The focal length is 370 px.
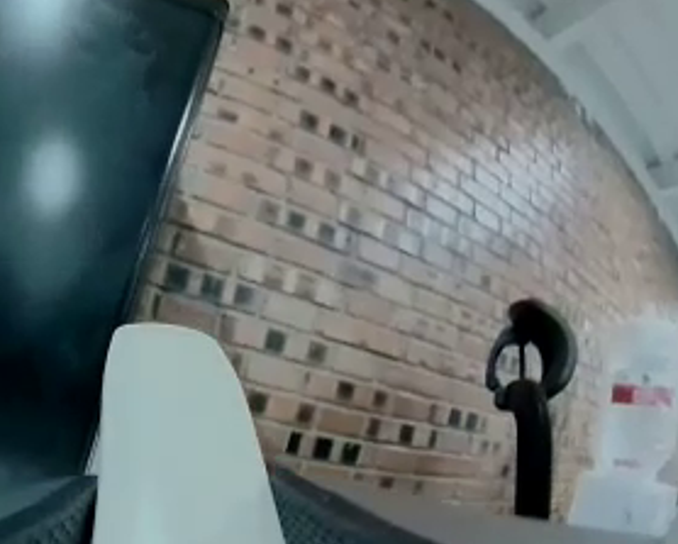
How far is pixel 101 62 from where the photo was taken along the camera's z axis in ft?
0.695

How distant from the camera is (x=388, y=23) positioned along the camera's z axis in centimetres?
104.3

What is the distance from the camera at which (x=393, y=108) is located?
968 mm

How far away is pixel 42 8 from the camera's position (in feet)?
0.617

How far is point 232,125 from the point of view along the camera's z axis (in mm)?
700

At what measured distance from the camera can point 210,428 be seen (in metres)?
0.103

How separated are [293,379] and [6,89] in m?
0.642

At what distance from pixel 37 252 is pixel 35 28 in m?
0.182

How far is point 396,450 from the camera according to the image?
32.37 inches

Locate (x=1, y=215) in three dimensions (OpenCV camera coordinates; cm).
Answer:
(-20.3, -4.1, 16.1)

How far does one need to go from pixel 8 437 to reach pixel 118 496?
15.8 centimetres

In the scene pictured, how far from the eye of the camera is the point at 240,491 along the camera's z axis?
93mm

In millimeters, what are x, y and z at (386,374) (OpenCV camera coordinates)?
(109, 219, 824)

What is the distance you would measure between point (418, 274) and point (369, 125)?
0.368 metres

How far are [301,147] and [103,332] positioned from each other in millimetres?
668

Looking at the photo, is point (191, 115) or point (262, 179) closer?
point (191, 115)

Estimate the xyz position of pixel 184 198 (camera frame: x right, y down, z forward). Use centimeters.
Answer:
(-27.0, -13.8, 62.0)

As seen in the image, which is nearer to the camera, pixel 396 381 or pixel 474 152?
pixel 396 381

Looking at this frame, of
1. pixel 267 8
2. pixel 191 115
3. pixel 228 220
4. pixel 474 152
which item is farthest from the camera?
pixel 474 152

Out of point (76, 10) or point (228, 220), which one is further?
point (228, 220)

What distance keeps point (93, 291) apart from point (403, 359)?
2.468ft

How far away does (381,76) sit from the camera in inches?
38.14

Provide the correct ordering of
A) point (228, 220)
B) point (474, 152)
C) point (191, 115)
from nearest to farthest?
point (191, 115)
point (228, 220)
point (474, 152)
